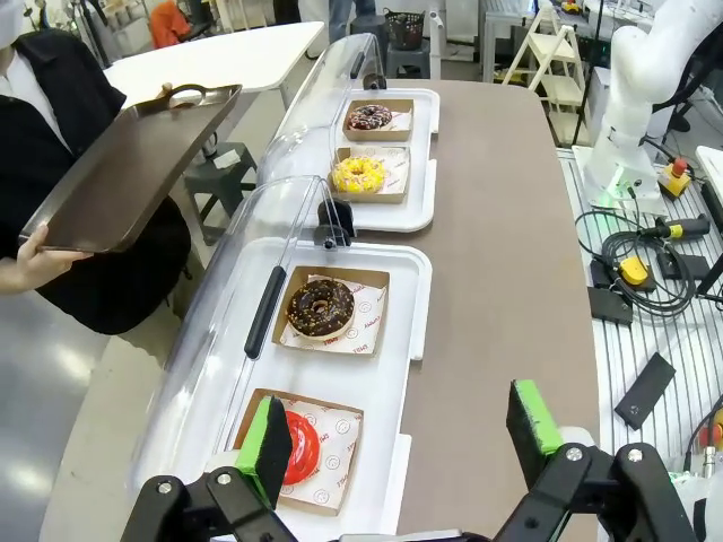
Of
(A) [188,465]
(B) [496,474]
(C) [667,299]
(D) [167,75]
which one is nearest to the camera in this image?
(A) [188,465]

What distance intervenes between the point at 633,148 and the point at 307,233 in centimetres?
73.8

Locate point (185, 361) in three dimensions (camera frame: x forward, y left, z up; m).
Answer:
(0.386, 0.178, -0.087)

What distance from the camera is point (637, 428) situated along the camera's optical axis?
54.3 cm

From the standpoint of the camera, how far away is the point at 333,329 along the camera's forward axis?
1.757 ft

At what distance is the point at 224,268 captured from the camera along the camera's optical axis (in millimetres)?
458

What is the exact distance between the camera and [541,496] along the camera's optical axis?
0.261 feet

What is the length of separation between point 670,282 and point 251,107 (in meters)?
2.741

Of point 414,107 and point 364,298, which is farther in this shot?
point 414,107

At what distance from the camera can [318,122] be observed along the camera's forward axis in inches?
23.47

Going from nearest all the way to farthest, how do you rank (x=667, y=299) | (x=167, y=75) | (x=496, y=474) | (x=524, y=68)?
(x=496, y=474), (x=667, y=299), (x=167, y=75), (x=524, y=68)

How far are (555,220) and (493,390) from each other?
13.07 inches

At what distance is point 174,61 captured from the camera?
135.6cm

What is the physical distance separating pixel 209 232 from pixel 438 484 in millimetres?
1733

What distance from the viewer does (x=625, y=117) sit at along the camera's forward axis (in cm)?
70.8

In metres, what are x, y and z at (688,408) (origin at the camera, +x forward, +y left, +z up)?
(0.550, -0.601, -0.242)

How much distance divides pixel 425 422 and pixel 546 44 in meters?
1.850

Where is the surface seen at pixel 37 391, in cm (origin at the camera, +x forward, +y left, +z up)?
(151.1, 158.7, -56.5)

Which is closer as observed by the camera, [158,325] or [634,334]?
[634,334]

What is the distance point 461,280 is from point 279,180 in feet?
0.978

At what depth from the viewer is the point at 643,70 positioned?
571 millimetres

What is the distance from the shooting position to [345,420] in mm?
478

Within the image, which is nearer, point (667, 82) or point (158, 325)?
point (667, 82)
